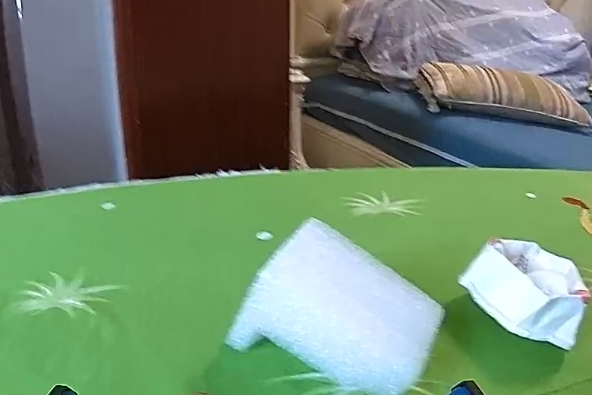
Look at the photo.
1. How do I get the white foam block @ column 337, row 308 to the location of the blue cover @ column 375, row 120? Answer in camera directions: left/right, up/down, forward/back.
Right: 33.4 centimetres, up: 50.4 centimetres, forward: 129.8 centimetres
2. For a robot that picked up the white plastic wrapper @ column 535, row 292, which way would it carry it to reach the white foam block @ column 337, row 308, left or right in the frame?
Left
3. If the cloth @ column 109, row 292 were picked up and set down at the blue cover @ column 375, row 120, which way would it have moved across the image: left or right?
Right
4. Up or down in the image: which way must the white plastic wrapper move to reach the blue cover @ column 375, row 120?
Up
